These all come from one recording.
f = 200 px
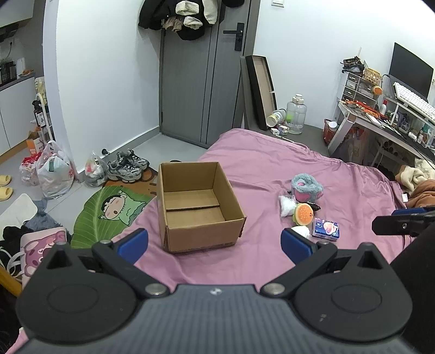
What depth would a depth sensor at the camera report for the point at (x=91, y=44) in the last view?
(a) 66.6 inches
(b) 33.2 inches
(b) 33.2 inches
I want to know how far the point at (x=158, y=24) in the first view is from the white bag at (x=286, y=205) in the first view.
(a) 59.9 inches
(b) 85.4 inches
(a) 59.9 inches
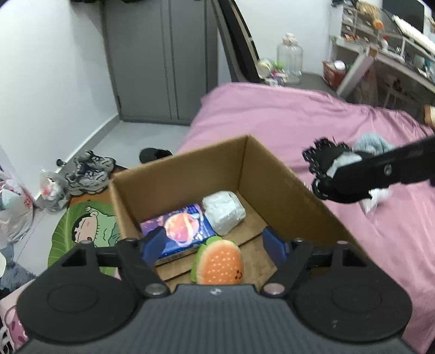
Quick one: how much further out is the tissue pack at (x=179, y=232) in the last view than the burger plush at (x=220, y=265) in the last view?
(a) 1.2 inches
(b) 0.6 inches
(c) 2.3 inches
(a) 1.2 inches
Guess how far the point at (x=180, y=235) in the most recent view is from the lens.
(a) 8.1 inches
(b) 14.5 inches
(a) 8.1 inches
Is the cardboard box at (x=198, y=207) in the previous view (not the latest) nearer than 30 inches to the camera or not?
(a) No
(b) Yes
(b) Yes
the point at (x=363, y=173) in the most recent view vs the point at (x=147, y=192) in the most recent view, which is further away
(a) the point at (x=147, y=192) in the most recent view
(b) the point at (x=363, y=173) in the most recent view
(a) the point at (x=147, y=192) in the most recent view
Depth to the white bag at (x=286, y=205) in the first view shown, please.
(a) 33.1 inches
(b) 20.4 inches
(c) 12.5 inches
(b) 20.4 inches
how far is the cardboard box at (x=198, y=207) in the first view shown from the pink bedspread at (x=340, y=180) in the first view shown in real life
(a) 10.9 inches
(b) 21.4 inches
(b) 21.4 inches
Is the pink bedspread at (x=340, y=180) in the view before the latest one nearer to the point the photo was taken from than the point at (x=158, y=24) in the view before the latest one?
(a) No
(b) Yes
(b) Yes
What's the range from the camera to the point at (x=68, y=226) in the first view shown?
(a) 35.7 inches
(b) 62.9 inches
(a) 35.7 inches
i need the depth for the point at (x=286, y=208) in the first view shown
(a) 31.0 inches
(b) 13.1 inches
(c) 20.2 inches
(c) 20.2 inches
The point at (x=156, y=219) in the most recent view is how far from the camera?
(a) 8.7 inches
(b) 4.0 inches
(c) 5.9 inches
(a) 8.7 inches
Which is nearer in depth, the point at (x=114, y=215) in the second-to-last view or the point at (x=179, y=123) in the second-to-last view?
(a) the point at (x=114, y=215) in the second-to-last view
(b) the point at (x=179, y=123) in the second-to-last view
(a) the point at (x=114, y=215) in the second-to-last view
